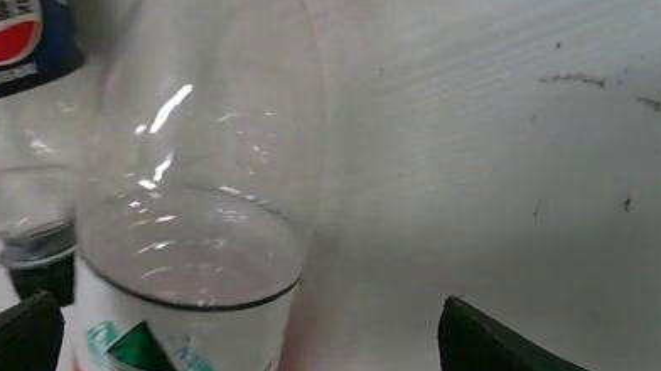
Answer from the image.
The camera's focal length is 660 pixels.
the red-labelled bottle left-right relation to gripper = Left.
the red-labelled bottle approach depth from the gripper tips = 42 mm.
